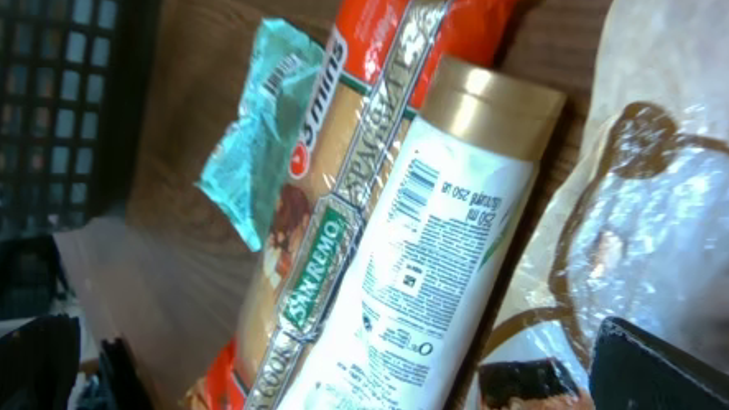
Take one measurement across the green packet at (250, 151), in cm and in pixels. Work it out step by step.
Actual size ~ 12.5 cm
Edge pixels: (229, 218), (291, 27)
Apparent size = sqrt((291 - 229)**2 + (218 - 27)**2) = 201 px
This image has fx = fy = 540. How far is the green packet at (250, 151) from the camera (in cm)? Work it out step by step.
Distance = focal length * actual size / apparent size = 540 * 12.5 / 201 = 33.6 cm
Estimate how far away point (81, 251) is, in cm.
69.4
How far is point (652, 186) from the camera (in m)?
0.161
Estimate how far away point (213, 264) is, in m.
0.411
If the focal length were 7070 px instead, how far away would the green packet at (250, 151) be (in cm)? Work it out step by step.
Distance = focal length * actual size / apparent size = 7070 * 12.5 / 201 = 439.7 cm
